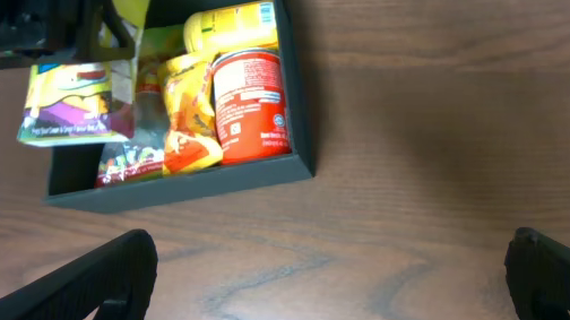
Centering the tool tip on the packet at pixel x=80, y=91 calls for a sideways translation of 17.9 cm left.
Projected onto the approach axis, the distance from the fingertips to the packet at pixel x=80, y=91 comes to 17.6 cm.
